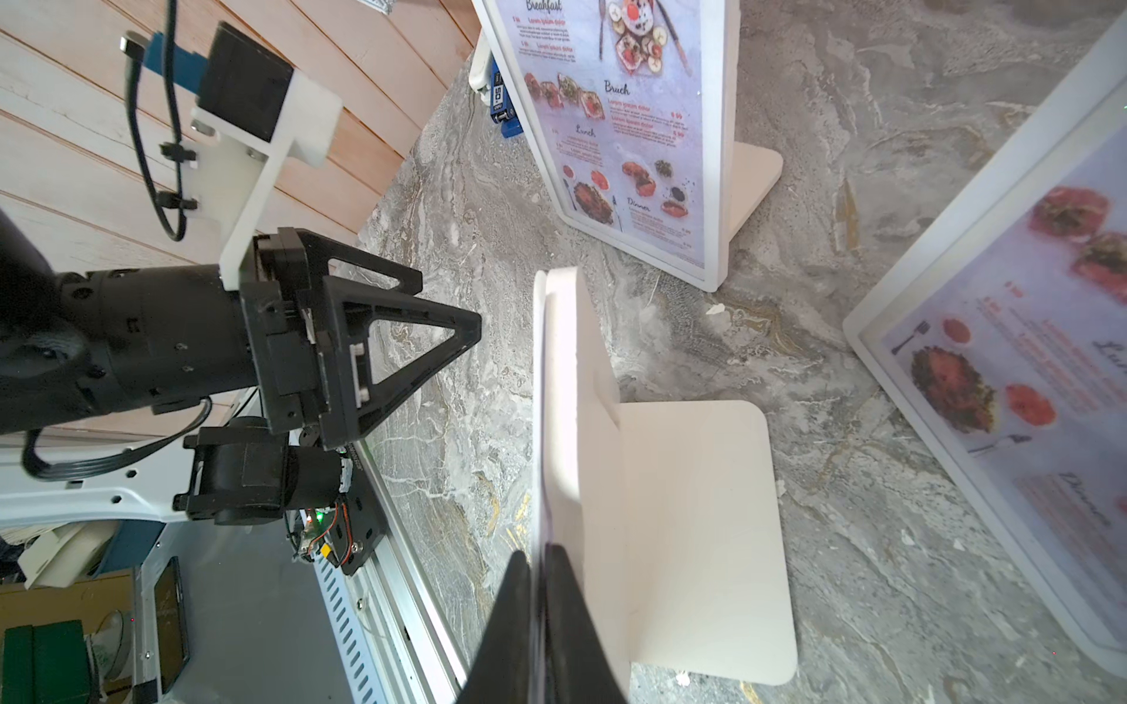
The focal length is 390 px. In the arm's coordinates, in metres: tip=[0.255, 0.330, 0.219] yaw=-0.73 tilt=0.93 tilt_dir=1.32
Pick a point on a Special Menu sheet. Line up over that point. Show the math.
Special Menu sheet: pixel (608, 57)
Where the gripper would land: (704, 524)
Offset right in the image ≈ 0.006 m (measured parallel to the ground, though from here the point appears left of the landing spot)
Offset up in the image ≈ 0.214 m
Image right, in the arm's axes = (cos(yaw), sin(yaw)) = (cos(-0.73), sin(-0.73)) = (0.745, -0.667)
Image up, in the arm's axes = (-sin(yaw), cos(yaw)) = (0.667, 0.745)
Move = offset right × image right + offset up × image up = 0.006 × (0.745, -0.667) + 0.214 × (0.667, 0.745) = (0.147, 0.155) m
New position = tip + move = (0.255, 0.330) + (0.147, 0.155) = (0.402, 0.485) m
Length of the move = √(0.147² + 0.155²) = 0.214 m
Lined up to begin with (within 0.02 m)? 0.214 ≥ 0.02, so no
